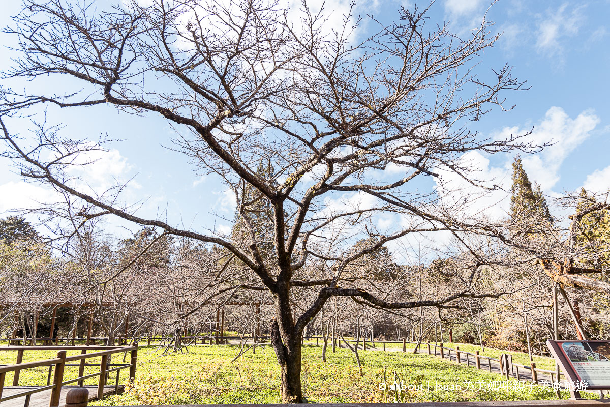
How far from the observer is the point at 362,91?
4867 millimetres

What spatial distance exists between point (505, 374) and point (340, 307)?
7067 millimetres

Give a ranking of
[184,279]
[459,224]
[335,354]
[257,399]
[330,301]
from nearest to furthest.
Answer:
[459,224] < [184,279] < [257,399] < [330,301] < [335,354]

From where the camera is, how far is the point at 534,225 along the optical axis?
18.7 ft

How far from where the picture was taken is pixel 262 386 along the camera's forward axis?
8.86m

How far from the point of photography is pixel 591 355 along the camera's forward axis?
360 cm

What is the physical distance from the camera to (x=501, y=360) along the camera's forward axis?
1378cm

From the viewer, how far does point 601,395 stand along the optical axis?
3.36 meters

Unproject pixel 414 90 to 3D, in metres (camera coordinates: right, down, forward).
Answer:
(1.73, -1.79, 5.28)

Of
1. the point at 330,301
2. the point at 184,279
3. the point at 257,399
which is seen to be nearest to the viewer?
the point at 184,279

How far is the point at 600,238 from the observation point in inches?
344

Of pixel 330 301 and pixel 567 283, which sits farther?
pixel 330 301

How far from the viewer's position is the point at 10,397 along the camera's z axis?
4500mm

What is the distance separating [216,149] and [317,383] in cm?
732

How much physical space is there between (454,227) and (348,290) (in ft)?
7.41

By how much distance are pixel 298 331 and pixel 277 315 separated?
0.53 meters

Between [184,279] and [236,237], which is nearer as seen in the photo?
[184,279]

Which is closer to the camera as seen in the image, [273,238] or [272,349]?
[273,238]

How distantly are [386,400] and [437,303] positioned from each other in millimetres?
1990

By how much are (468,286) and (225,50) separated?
595 cm

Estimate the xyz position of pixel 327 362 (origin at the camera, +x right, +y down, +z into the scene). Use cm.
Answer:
(93, 669, 1395)

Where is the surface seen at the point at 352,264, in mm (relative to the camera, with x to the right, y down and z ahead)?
(1235, 1608, 8734)

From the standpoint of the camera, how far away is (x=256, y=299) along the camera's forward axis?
12.2 m
